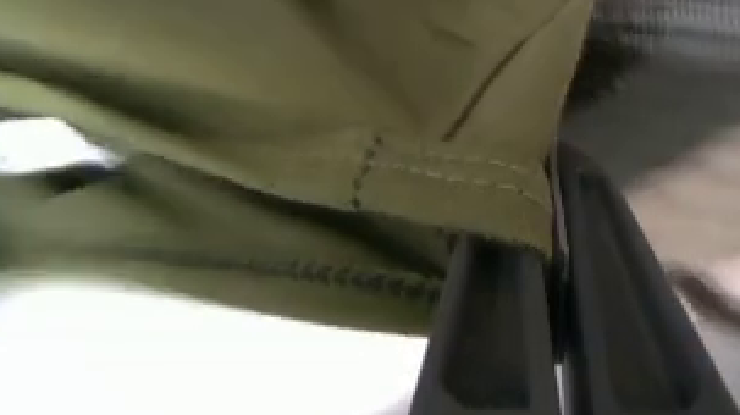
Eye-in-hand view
sensor-to-spot at pixel (194,391) distance: 0.742 m
farthest of the spot at pixel (724,272) and the spot at pixel (282,350): the spot at pixel (282,350)
more remote of the spot at pixel (733,281) and the spot at pixel (279,335): the spot at pixel (279,335)
the spot at pixel (396,357) depth from viewpoint: 0.805 m
the spot at pixel (721,120) depth from viewpoint: 0.493 m
